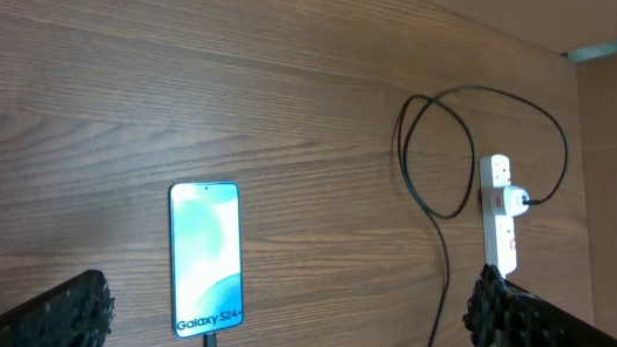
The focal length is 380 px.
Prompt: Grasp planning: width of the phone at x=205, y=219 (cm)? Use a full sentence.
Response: The real width of the phone at x=205, y=219 is roughly 7.4 centimeters.

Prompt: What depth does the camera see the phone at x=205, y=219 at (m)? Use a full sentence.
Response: The camera is separated from the phone at x=205, y=219 by 0.410 meters.

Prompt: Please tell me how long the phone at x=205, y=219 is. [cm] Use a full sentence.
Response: Lengthwise, the phone at x=205, y=219 comes in at around 15.7 centimeters.

